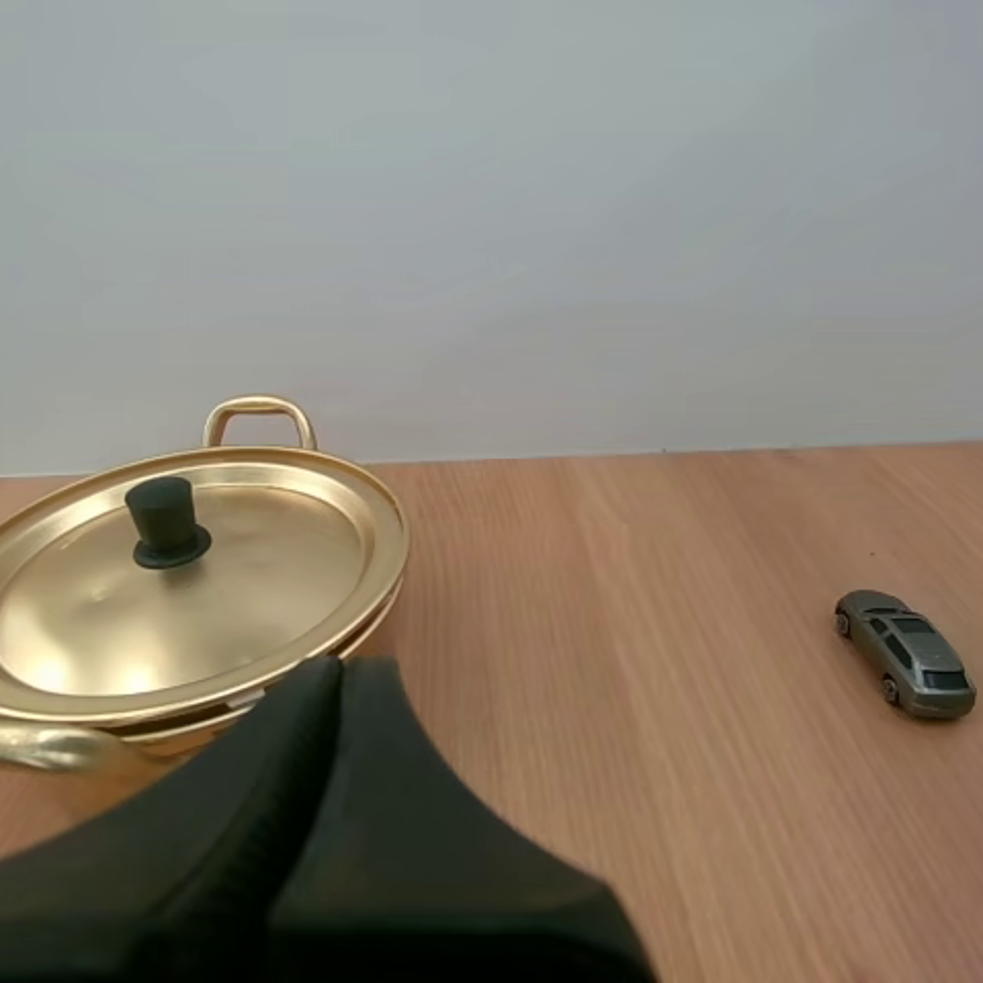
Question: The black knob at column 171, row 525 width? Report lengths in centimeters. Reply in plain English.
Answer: In reality, the black knob at column 171, row 525 is 2.0 cm wide.

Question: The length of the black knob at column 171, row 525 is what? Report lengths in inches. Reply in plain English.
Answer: End to end, the black knob at column 171, row 525 spans about 1.2 in.

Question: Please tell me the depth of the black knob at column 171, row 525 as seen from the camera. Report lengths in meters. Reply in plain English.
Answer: The distance between the lens and the black knob at column 171, row 525 is 0.272 m.

